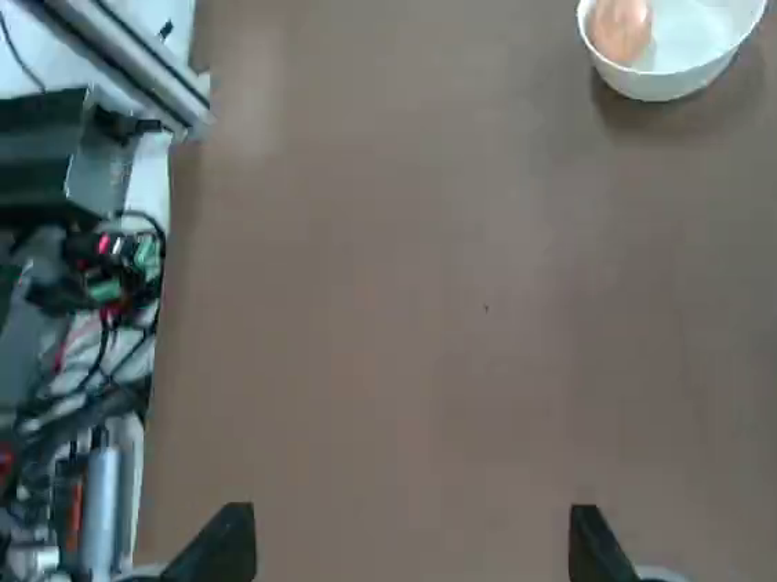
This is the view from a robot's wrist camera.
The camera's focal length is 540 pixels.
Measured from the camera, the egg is 39 cm away.
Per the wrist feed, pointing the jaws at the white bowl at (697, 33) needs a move up.
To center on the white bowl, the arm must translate right.
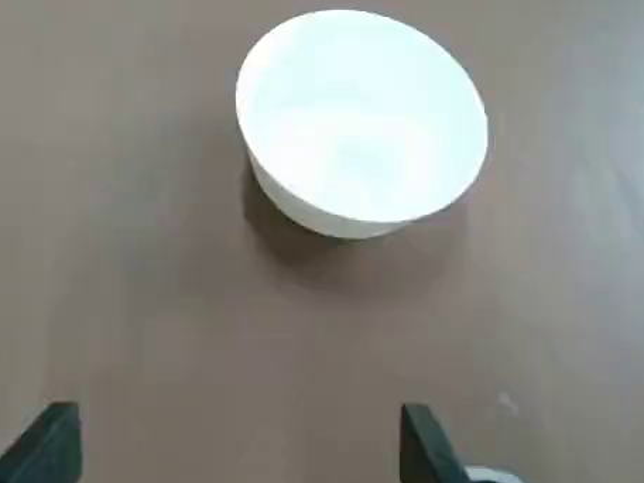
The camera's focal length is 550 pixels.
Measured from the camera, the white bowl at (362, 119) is 30 cm away.
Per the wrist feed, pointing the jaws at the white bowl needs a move up.
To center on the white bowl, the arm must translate right.
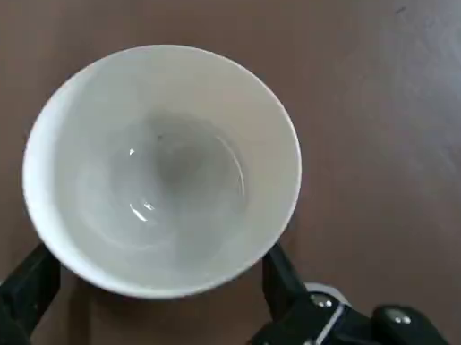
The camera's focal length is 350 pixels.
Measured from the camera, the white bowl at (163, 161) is 19 cm away.
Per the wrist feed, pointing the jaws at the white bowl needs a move up.
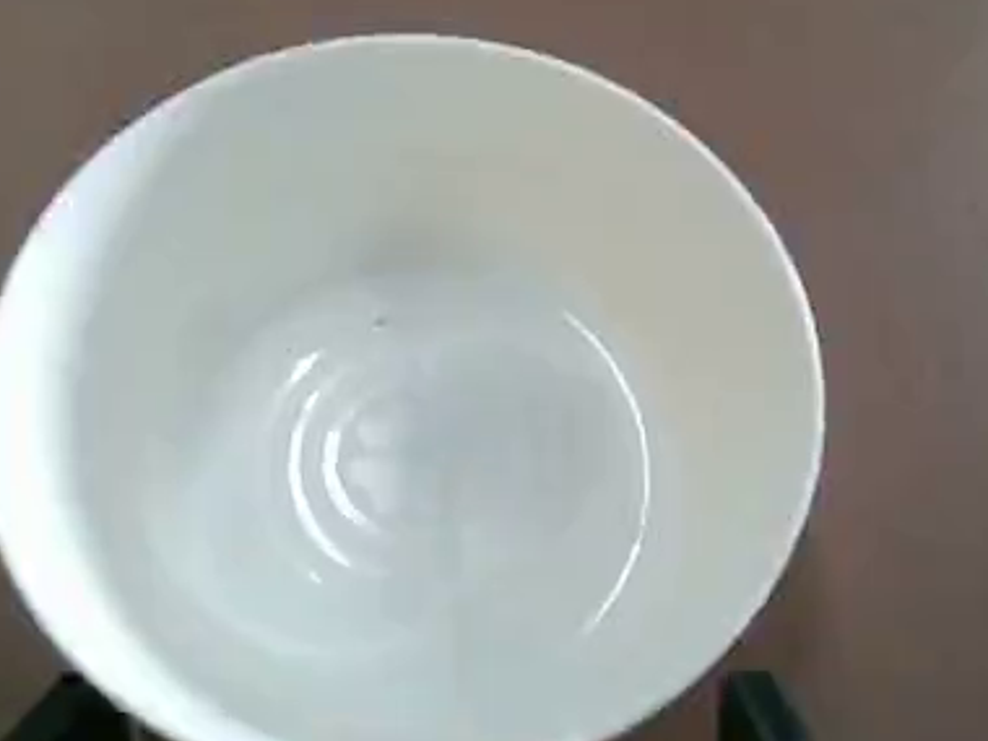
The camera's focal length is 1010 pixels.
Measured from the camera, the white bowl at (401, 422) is 18 cm away.
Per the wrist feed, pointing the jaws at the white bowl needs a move up.
